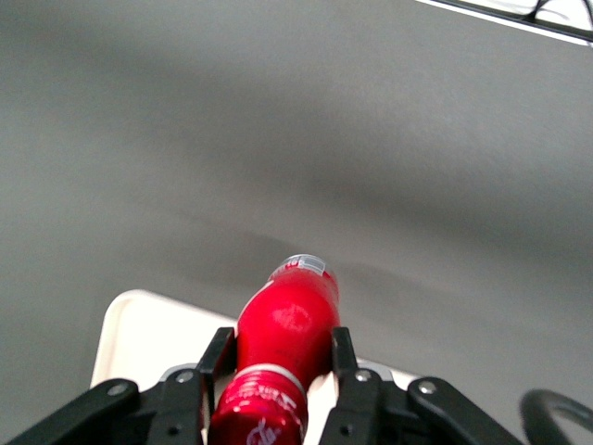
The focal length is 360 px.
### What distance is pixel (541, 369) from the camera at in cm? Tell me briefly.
It's about 36.5 cm away.

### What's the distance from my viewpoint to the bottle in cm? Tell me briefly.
Roughly 13.4 cm from the viewpoint.

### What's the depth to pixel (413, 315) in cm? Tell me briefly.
It's 36.6 cm away.

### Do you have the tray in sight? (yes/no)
Yes.

